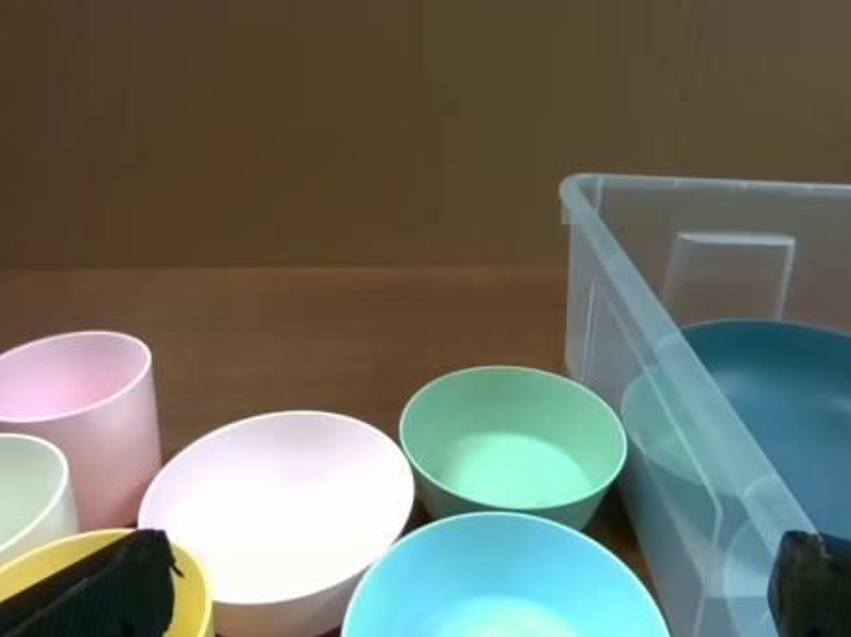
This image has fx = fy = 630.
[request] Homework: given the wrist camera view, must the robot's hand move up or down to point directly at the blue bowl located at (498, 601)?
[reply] Camera frame says down.
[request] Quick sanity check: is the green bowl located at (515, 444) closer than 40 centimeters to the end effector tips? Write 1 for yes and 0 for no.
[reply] 1
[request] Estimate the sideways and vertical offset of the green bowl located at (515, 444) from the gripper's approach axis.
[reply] It's 2.4 centimeters to the right and 15.3 centimeters down in the gripper's frame.
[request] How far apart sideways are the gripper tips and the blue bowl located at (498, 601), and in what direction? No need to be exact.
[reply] My estimate is 1 centimeter right.
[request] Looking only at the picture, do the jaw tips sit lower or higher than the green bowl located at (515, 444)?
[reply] In the picture, the jaw tips appear lower than the green bowl located at (515, 444).
